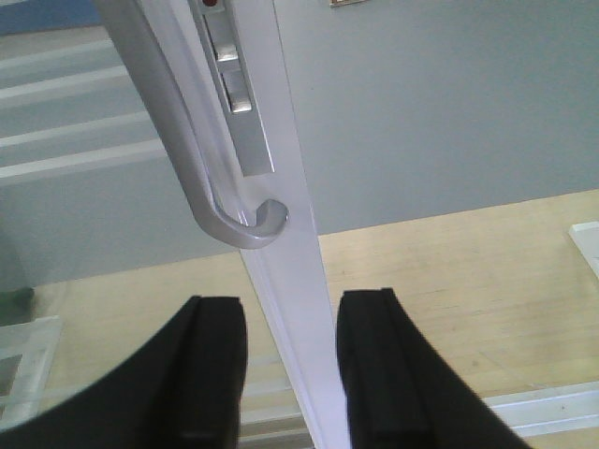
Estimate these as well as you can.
What's the depth of the stile @ [289, 290] in this frame? Round it. Tell me briefly.
50 centimeters.
Compared with pixel [332, 372], is the handle @ [224, 220] closer to the camera?
Yes.
Let me know the depth of pixel [529, 296]. Round it. Answer in a sentence.
The camera is 113 centimeters from pixel [529, 296].
What's the z-distance of pixel [516, 67] from the camera? Round it. Tell me briefly.
Close to 181 centimeters.
Distance of pixel [361, 33] relative to pixel [332, 372]? Round it. Tell me briefly.
Estimated: 191 centimeters.
Pixel [574, 49] — depth? Round it. Tell me briefly.
182 centimeters or so.
